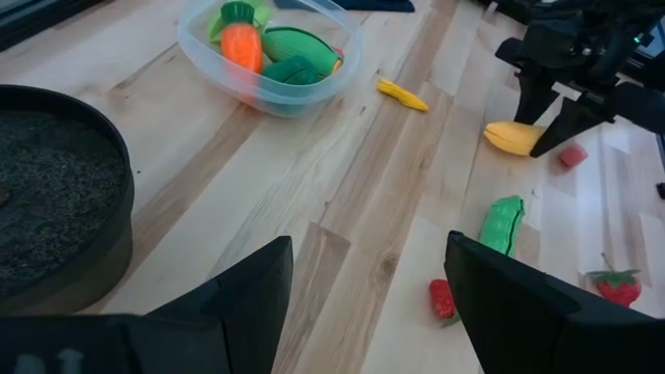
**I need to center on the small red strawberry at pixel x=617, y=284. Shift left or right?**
Right.

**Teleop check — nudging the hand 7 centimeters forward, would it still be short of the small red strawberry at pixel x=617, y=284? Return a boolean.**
True

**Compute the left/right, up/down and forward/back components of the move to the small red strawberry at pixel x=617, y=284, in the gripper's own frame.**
25.4 centimeters to the right / 13.4 centimeters down / 16.9 centimeters forward.

